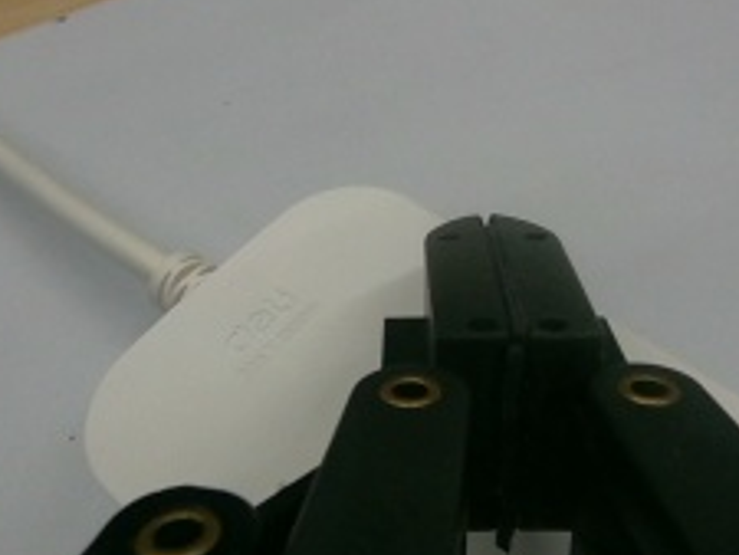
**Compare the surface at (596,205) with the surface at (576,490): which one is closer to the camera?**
The surface at (576,490).

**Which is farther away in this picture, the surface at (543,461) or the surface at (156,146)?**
The surface at (156,146).

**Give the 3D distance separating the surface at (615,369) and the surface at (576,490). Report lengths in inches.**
0.6 inches.

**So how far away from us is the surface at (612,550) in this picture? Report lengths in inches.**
2.8 inches.

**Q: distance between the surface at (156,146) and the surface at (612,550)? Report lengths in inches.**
6.3 inches.

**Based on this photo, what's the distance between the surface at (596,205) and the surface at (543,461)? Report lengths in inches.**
3.6 inches.

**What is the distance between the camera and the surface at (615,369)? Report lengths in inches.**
3.1 inches.

